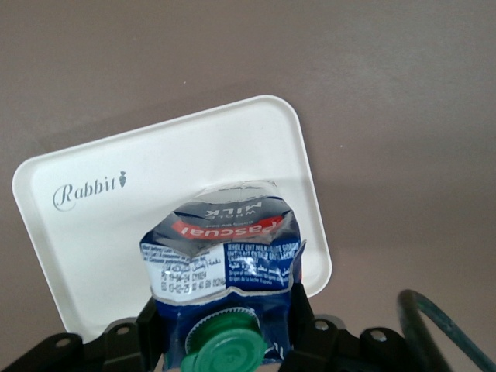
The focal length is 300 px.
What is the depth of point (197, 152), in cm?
30.6
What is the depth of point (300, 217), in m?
0.315
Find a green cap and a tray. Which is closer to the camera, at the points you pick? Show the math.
Green cap: pixel (229, 353), depth ≈ 11.6 cm
Tray: pixel (154, 201), depth ≈ 31.3 cm
Depths: 11.6 < 31.3
Closer to the camera: green cap
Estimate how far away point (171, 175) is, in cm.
30.9
